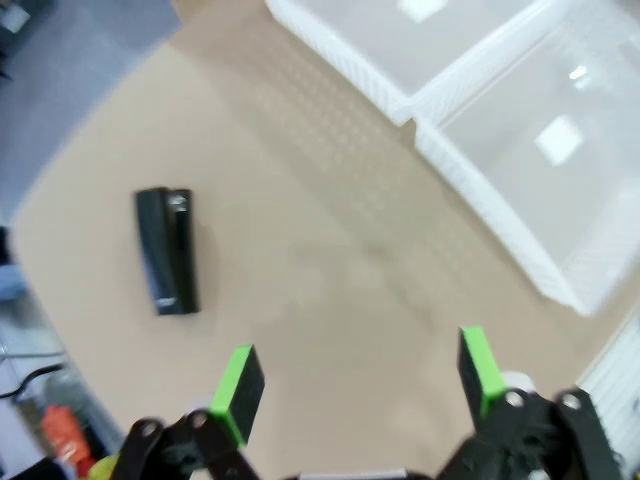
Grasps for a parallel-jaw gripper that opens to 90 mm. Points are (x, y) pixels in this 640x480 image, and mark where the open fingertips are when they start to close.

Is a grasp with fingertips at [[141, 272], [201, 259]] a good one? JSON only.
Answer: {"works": true}

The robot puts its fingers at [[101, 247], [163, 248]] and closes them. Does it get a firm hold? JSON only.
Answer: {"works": false, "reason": "finger_hits_object"}

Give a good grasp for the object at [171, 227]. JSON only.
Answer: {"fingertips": [[135, 242], [202, 258]]}

